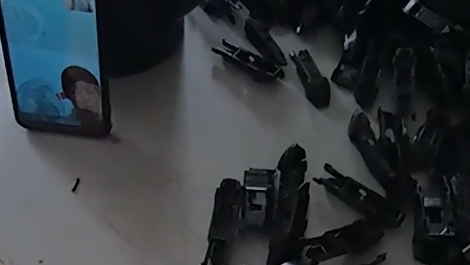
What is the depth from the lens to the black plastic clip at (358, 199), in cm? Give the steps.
Edge pixels: (314, 177), (398, 226)
Real span parallel to the image plane ~ 7.7 cm
Span in the image = sqrt((398 - 314)**2 + (226 - 177)**2) = 97 px
Focal length ~ 460 px
Distance = focal length * real span / span in the image = 460 * 7.7 / 97 = 36.5 cm
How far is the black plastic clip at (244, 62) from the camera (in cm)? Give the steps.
Edge pixels: (212, 47), (275, 79)
Real span parallel to the image plane ~ 6.9 cm
Span in the image = sqrt((275 - 212)**2 + (79 - 47)**2) = 71 px
Distance = focal length * real span / span in the image = 460 * 6.9 / 71 = 44.7 cm
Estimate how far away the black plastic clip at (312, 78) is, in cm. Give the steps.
Edge pixels: (301, 50), (324, 107)
Real span parallel to the image plane ~ 5.9 cm
Span in the image = sqrt((324 - 301)**2 + (107 - 50)**2) = 61 px
Distance = focal length * real span / span in the image = 460 * 5.9 / 61 = 44.5 cm
